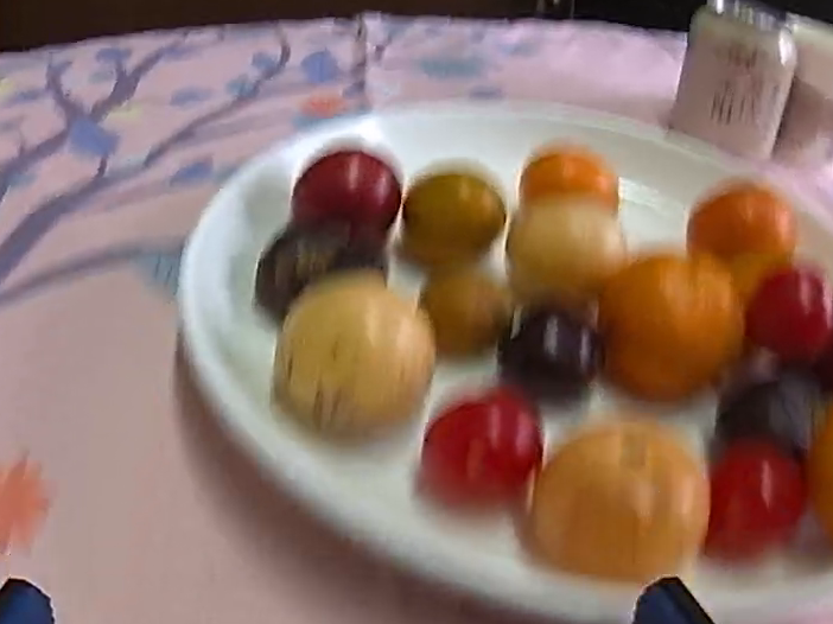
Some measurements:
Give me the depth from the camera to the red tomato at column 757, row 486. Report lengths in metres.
approx. 0.153 metres
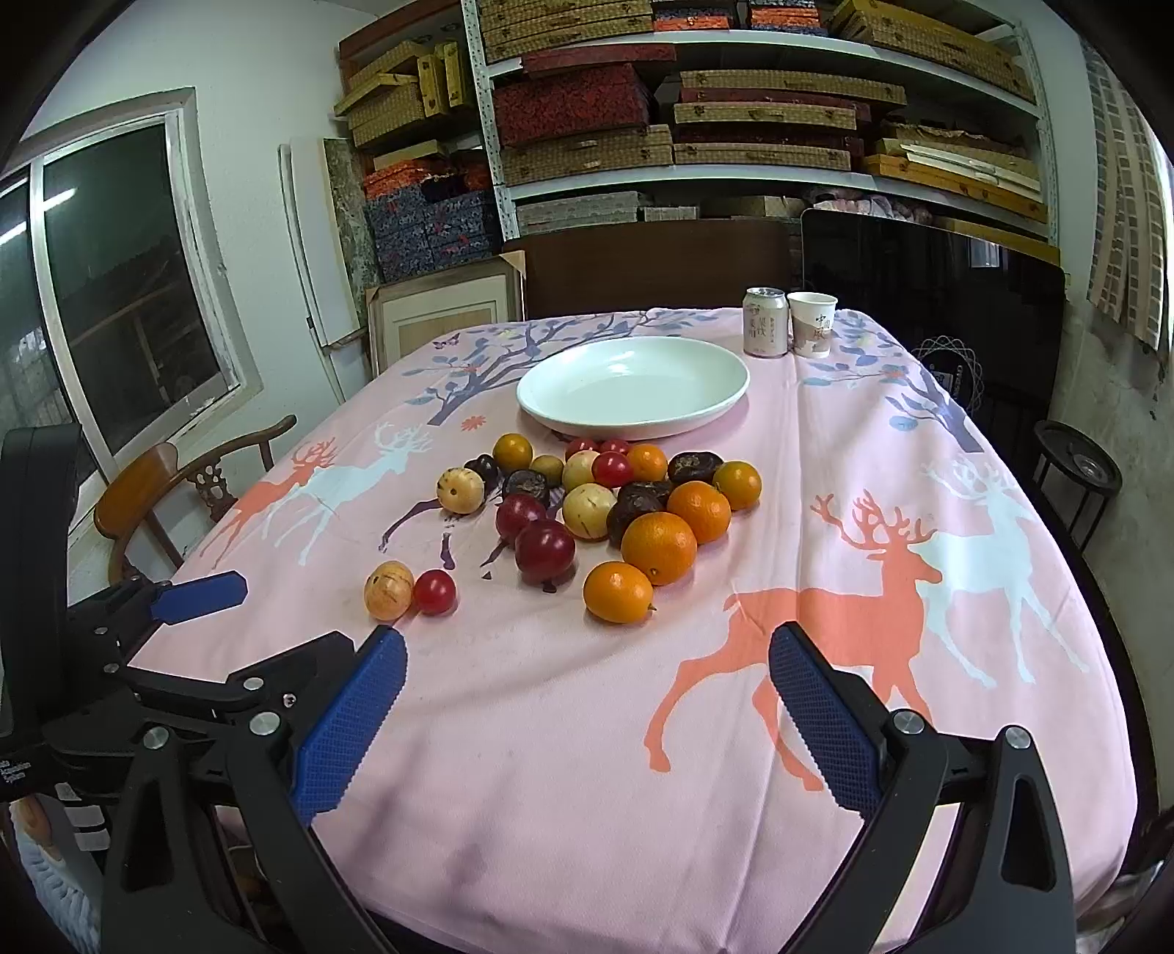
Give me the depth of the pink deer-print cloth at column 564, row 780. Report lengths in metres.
approx. 0.189 metres
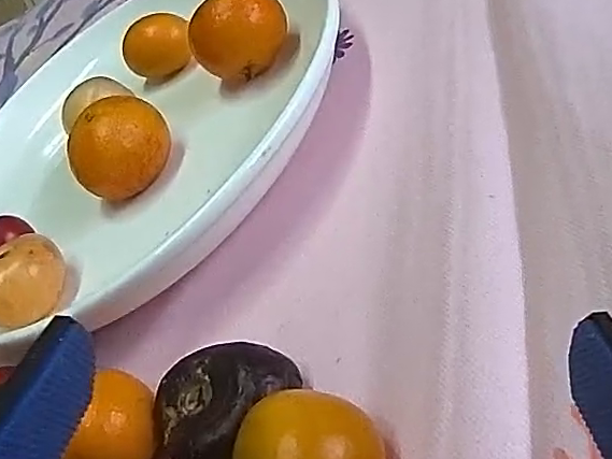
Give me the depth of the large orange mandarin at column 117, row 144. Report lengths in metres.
approx. 0.270 metres
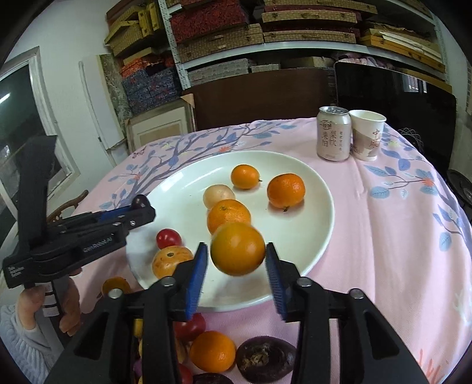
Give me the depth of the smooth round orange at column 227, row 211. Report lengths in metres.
approx. 0.182 metres
